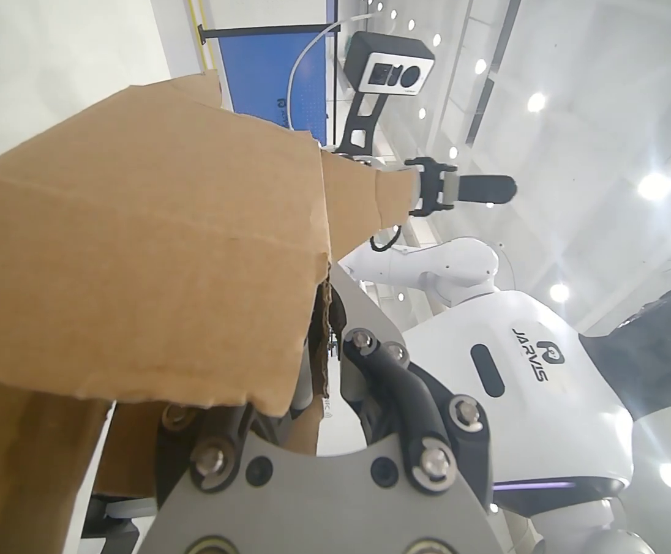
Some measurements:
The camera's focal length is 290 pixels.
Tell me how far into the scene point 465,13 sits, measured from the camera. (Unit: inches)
Around 176.6 in
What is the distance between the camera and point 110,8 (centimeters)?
Around 30.0 cm
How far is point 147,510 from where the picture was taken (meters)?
Around 0.538 m
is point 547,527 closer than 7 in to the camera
No
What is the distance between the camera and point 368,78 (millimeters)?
Around 219 mm
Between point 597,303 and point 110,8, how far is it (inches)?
Around 199.3 in
